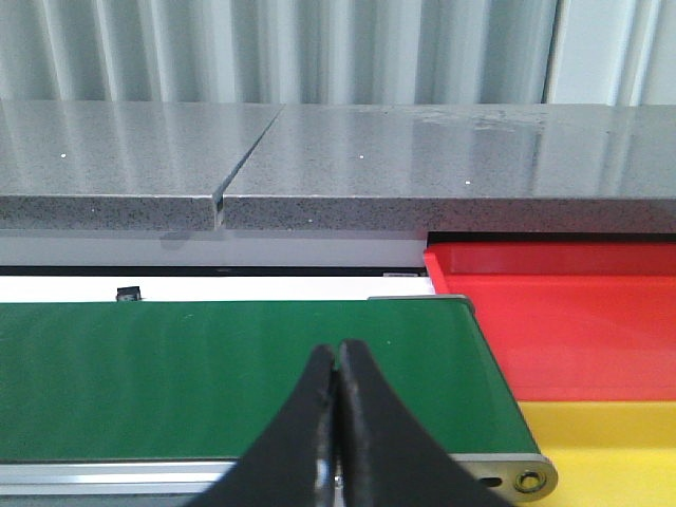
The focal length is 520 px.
1. For a straight-on approach to the yellow plastic tray at pixel (611,449), what lateral and vertical repositioning does the gripper need first?
right 17.4cm, down 17.4cm
2. What's the distance from the claw tips to the red plastic tray at pixel (576,317)?
43.7cm
3. Find the distance between the yellow plastic tray at pixel (611,449) and the camera.
33.9cm
